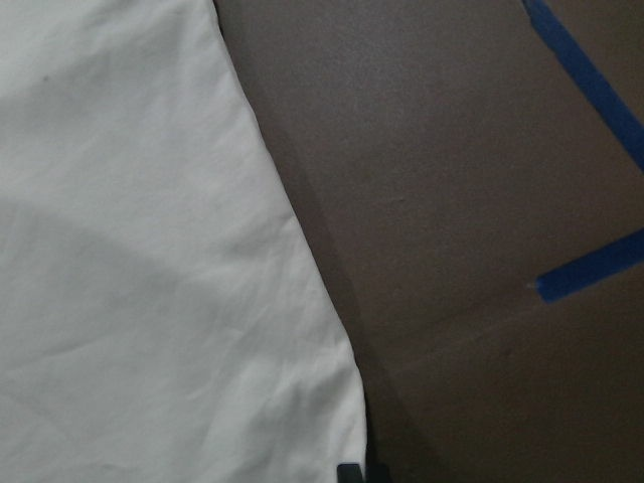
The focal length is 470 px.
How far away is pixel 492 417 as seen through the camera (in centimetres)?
15.7

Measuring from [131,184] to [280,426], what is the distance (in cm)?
13.1

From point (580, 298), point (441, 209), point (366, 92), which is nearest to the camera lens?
point (580, 298)

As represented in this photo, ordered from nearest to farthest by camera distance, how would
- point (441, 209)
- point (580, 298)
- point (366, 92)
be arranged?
point (580, 298), point (441, 209), point (366, 92)

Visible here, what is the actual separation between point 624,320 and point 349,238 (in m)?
0.100

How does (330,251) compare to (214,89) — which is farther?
(214,89)

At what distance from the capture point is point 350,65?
21.3 centimetres

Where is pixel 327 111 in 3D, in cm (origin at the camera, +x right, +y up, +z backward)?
(0.2, 5.8, -20.9)

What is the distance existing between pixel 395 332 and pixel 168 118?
149 mm

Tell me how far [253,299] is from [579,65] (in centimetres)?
16.2

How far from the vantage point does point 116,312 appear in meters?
0.203

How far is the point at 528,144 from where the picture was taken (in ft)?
0.599

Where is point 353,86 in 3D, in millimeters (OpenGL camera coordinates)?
(14, 69, -209)

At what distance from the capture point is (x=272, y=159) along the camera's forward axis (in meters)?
0.207

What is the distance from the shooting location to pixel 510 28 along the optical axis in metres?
0.199

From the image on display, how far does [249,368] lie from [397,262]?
0.071 m

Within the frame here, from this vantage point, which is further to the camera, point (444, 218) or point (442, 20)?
point (442, 20)

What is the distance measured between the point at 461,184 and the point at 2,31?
0.922ft

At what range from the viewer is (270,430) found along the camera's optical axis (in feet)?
0.562

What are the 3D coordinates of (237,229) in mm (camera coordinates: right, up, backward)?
(-36, 4, -198)

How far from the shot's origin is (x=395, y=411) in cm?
16.5

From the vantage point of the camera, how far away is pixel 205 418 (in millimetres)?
179
